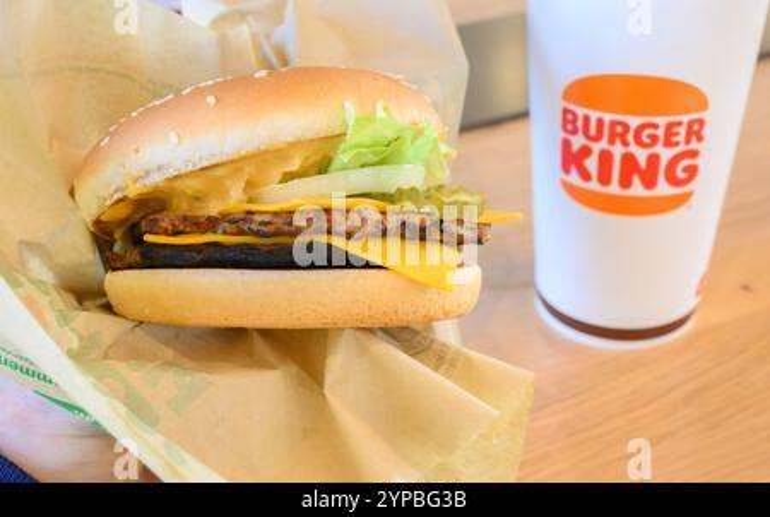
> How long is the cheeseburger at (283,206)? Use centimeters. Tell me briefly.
I'd put the cheeseburger at (283,206) at 11.9 centimetres.
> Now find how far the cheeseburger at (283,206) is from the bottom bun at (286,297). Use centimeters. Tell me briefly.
Around 2.4 centimetres, point to point.
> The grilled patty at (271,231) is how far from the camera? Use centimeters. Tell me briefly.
Around 35.6 centimetres.
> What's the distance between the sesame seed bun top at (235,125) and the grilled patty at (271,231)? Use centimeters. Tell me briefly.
I get 3.0 centimetres.
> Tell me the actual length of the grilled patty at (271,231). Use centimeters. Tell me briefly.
10.3 centimetres, roughly.
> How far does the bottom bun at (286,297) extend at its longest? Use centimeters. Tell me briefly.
I'd say 9.9 centimetres.
